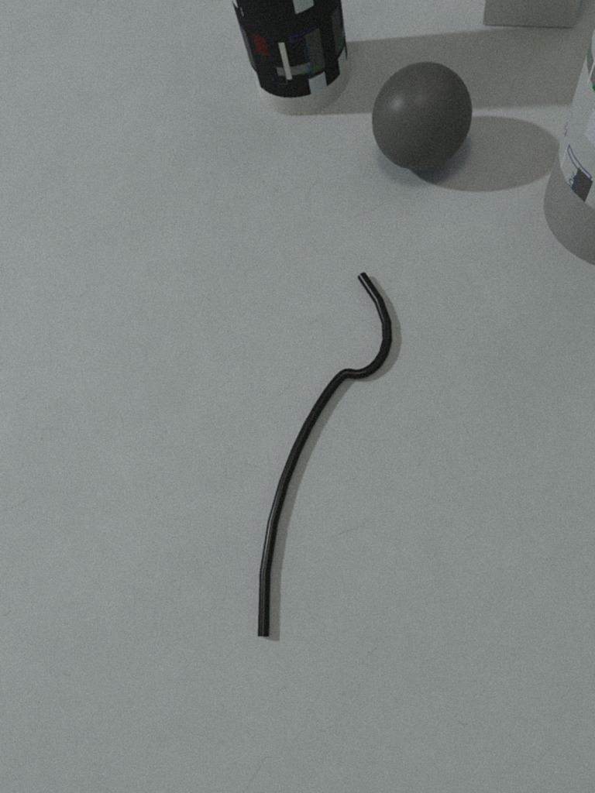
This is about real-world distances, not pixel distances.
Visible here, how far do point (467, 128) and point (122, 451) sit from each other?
0.266 m

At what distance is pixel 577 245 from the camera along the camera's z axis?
0.324m

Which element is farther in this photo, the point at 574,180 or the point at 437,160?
the point at 437,160

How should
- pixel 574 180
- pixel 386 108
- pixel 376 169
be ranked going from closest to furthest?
pixel 574 180 → pixel 386 108 → pixel 376 169

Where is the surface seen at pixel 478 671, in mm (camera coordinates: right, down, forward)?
(81, 123, 269)

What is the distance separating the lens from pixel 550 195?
32.9 centimetres

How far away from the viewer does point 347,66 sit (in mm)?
397

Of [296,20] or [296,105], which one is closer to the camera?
[296,20]

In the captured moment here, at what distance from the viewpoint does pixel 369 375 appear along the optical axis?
0.325m

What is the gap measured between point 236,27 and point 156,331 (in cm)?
25.0

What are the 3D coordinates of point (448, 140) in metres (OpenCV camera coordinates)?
(0.083, -0.141, 0.331)

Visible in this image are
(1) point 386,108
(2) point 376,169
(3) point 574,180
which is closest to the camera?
(3) point 574,180

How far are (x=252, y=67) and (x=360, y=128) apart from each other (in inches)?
3.14

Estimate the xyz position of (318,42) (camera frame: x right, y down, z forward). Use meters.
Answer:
(0.012, -0.210, 0.357)

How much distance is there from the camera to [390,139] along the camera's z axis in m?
0.336

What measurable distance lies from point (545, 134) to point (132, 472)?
31.4cm

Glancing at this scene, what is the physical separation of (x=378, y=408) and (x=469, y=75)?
0.235 metres

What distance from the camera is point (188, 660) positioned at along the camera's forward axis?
0.292 metres

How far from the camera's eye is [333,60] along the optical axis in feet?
1.230

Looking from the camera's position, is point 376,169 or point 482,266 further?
point 376,169

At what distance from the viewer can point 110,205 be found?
15.92 inches

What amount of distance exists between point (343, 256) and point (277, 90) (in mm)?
124

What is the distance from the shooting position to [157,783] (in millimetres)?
276
